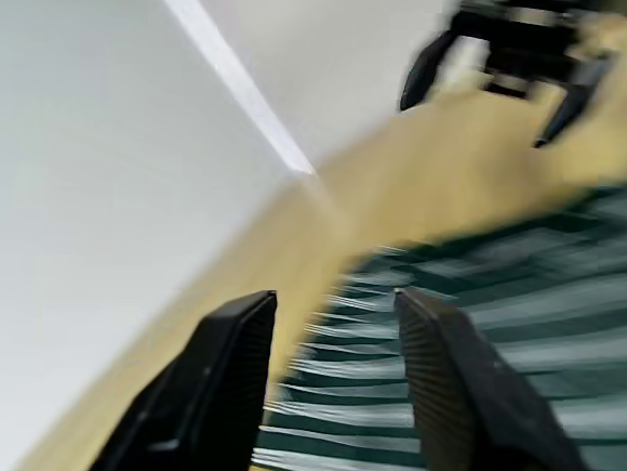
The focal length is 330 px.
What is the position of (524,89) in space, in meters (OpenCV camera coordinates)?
(0.159, -0.110, 0.250)

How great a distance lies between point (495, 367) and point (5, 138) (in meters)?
0.798

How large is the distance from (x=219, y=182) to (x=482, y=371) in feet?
2.876

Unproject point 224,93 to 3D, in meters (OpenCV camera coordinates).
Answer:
(-0.246, -0.389, 0.951)

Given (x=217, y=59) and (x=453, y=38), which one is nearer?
(x=453, y=38)

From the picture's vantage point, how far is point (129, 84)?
78.5cm

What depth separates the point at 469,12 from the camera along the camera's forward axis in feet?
0.806

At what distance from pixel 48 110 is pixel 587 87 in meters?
0.824

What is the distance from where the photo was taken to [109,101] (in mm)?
744

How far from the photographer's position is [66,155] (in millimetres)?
652

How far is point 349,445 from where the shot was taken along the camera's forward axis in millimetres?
200

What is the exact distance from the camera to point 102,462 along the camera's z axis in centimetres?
4.8

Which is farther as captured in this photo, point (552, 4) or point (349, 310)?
point (349, 310)

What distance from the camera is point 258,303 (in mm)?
83

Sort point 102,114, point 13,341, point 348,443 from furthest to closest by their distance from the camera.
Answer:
point 102,114, point 13,341, point 348,443

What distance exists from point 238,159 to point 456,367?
0.927m

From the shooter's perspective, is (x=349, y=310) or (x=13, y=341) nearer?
(x=349, y=310)

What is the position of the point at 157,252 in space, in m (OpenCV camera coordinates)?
(-0.337, 0.039, 0.721)

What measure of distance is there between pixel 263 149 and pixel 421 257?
0.756 metres

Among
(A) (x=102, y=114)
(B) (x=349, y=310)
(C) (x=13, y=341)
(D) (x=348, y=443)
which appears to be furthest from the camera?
(A) (x=102, y=114)

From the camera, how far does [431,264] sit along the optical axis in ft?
1.023

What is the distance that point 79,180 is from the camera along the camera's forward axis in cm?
65.6

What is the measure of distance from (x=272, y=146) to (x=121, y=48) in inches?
16.34
